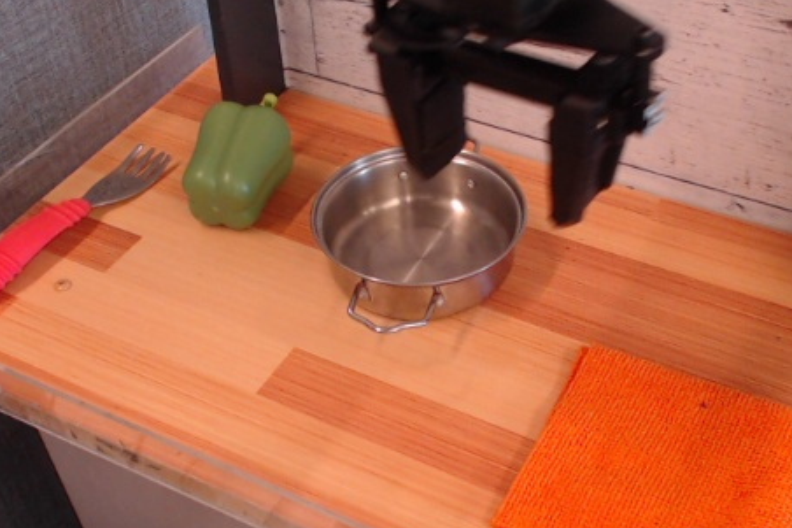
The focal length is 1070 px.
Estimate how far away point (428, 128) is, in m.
0.35
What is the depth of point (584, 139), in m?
0.31
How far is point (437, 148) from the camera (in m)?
0.36
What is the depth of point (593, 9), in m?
0.31
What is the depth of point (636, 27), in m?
0.30
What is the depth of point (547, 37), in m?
0.30
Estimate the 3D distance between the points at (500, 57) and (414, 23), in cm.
2.9
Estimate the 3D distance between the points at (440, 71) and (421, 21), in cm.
1.6
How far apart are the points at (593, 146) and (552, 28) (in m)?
0.04
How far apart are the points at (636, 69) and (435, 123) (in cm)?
8.2
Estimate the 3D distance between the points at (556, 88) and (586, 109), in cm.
1.8
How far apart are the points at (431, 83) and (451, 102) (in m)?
0.02
